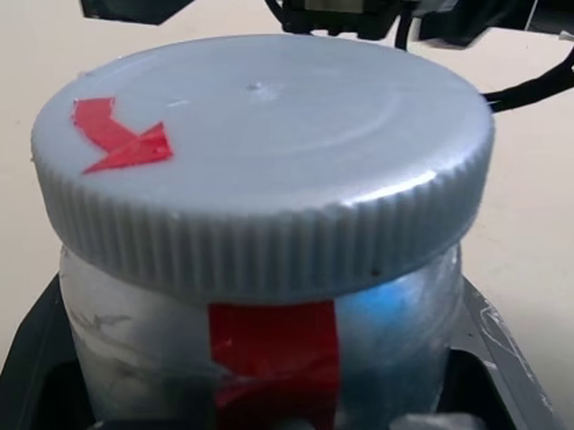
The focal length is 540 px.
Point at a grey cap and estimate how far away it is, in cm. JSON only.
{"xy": [269, 168], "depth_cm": 6.1}
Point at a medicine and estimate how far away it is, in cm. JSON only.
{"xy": [263, 198], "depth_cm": 5.6}
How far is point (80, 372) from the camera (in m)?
0.08
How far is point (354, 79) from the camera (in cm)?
8.0
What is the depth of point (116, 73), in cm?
8.7
